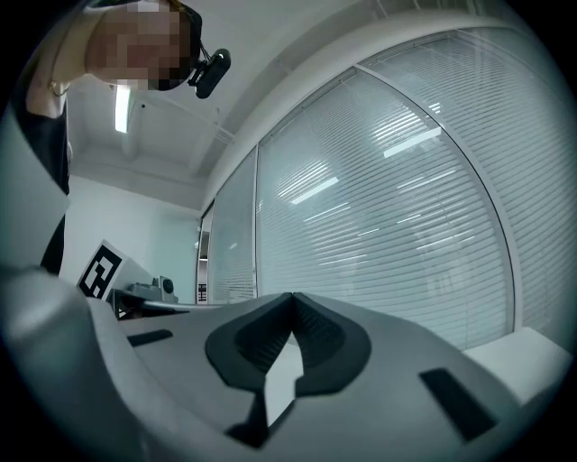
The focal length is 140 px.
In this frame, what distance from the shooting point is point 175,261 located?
1.701m

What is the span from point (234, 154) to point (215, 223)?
914mm

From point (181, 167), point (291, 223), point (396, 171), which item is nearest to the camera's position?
point (396, 171)

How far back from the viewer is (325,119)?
2.264 feet

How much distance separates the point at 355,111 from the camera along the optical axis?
0.549 metres

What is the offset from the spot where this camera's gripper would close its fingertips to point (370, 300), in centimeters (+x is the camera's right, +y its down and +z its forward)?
(27.2, 18.6, 28.1)

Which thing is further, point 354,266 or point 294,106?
point 294,106

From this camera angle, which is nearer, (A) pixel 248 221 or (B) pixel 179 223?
(A) pixel 248 221

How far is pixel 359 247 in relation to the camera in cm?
45.5

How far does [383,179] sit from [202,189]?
306.3cm

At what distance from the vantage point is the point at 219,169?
6.452ft

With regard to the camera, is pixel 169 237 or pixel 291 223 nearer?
pixel 291 223

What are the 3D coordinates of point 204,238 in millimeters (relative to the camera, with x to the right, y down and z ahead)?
(-1433, 169, 2016)

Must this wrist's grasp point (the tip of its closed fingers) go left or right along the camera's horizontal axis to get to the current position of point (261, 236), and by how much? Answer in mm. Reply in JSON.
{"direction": "left", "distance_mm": 175}

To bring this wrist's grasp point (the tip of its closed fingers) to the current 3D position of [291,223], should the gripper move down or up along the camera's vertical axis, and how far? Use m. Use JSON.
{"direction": "up", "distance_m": 0.079}

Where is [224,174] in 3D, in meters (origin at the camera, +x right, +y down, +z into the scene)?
(-0.909, -0.726, 1.663)

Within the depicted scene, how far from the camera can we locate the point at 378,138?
0.457 metres

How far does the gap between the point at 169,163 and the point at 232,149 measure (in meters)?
1.614

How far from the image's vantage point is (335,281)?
485mm

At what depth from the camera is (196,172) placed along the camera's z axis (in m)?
2.400

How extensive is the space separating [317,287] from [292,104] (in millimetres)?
1350

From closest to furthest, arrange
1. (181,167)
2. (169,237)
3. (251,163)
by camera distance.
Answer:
(251,163), (169,237), (181,167)

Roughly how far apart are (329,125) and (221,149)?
2339 millimetres

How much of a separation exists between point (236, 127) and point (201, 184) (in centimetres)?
136.9

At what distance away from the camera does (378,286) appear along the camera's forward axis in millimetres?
384

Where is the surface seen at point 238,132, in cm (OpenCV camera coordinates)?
(-85.4, -155.1, 185.2)

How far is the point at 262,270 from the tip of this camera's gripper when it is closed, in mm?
703
